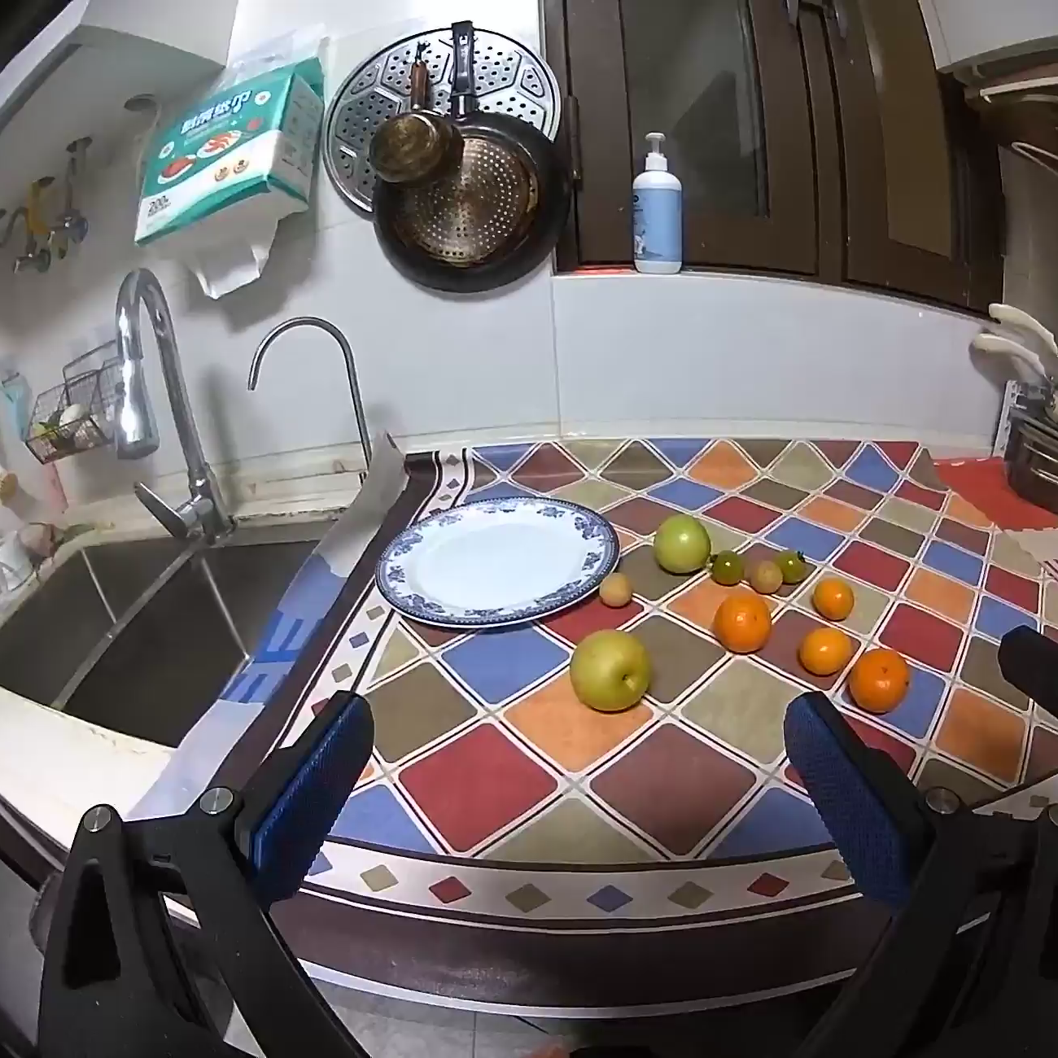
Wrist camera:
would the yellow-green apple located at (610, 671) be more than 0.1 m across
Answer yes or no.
no
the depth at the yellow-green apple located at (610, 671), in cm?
Estimated at 27.6 cm.
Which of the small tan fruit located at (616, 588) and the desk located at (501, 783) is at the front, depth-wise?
The desk, it seems.
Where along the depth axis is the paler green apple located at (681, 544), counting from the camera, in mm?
Somewhere near 402 mm.
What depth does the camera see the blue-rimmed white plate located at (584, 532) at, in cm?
That's 47.2 cm.
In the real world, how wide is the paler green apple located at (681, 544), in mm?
Something like 49 mm.
